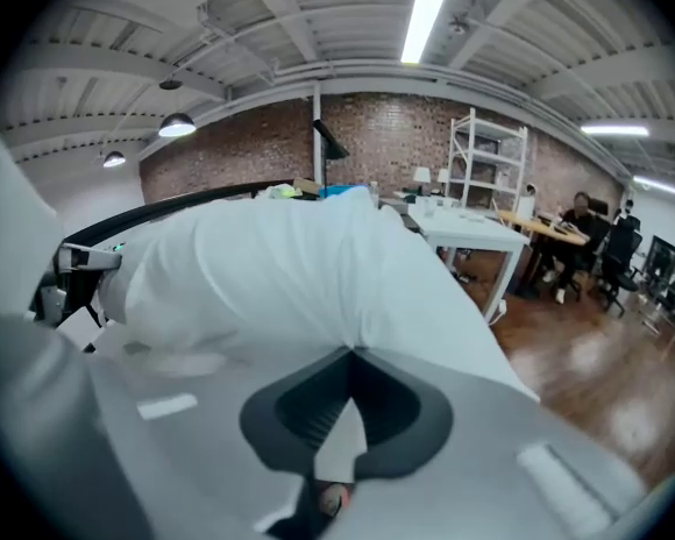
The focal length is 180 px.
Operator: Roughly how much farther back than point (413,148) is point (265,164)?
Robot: 0.54 m
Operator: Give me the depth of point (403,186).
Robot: 2.55 m
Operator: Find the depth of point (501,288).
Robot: 0.75 m
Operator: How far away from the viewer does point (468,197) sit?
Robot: 2.37 m
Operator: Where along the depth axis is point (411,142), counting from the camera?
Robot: 2.20 m
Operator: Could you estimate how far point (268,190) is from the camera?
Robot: 0.87 m
